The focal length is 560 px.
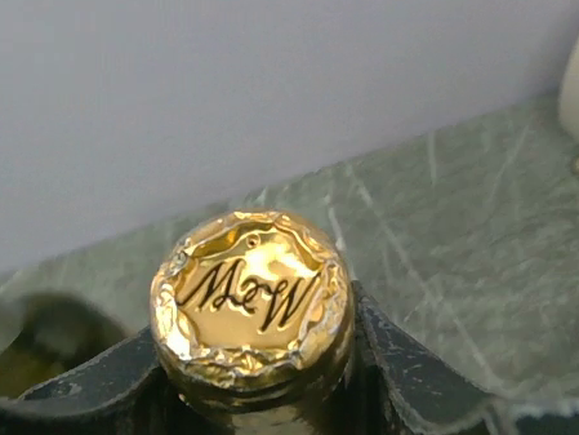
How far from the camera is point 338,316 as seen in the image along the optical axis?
0.230 feet

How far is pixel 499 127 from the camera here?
1.793 ft

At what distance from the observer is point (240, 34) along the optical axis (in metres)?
0.425

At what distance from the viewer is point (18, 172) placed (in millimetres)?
488

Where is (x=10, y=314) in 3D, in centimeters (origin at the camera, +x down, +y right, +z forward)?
(4.9, -14.0, 28.3)

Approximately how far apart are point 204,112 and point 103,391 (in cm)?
42.5

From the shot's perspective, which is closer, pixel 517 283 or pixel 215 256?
pixel 215 256

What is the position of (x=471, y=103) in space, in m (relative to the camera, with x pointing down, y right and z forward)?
(-0.112, 0.180, 0.546)

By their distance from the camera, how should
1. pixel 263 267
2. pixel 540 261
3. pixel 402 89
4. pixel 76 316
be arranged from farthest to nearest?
pixel 402 89 → pixel 540 261 → pixel 76 316 → pixel 263 267

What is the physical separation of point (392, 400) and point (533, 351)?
41.9 centimetres

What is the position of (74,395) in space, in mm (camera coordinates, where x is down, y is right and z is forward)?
(23, -28, 72)

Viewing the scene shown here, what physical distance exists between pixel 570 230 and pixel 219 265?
48.0 centimetres

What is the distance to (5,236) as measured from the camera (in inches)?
21.61

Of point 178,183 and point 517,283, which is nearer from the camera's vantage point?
point 517,283

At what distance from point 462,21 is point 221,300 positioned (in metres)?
0.454

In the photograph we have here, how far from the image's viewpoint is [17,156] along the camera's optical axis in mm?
475

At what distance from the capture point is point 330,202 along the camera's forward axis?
21.47 inches

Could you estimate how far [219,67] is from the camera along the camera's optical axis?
0.446 metres

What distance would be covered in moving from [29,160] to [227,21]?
21.2cm

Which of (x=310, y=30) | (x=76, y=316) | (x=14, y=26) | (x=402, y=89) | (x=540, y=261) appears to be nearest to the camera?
(x=76, y=316)

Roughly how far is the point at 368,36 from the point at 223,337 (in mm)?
422

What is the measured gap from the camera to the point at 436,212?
20.31 inches
